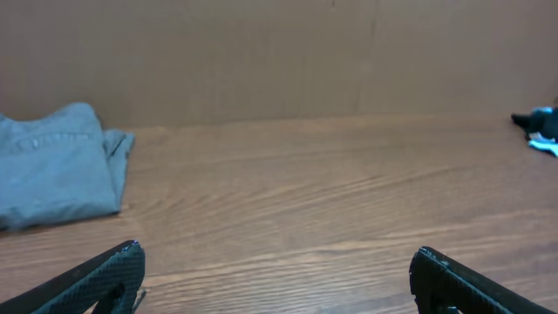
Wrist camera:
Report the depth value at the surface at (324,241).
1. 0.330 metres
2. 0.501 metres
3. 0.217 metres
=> 1
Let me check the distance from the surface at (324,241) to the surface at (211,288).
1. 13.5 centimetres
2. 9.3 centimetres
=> 1
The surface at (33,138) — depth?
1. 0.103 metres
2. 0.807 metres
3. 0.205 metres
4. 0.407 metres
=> 4
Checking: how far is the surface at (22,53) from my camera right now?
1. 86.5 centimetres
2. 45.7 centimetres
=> 2
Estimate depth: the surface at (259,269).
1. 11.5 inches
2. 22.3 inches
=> 1
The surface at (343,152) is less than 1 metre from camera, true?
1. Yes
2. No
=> 1
